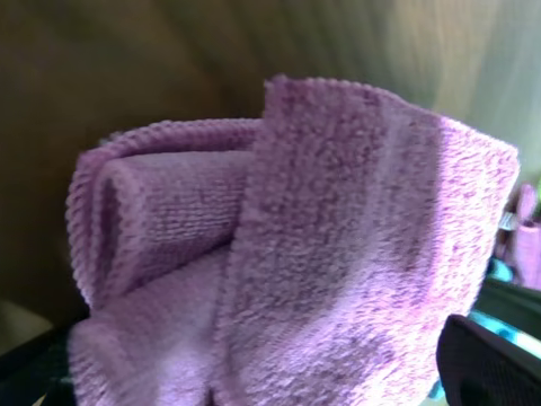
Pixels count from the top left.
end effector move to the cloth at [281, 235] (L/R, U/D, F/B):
Right 0.004 m; up 0.030 m; back 0.000 m
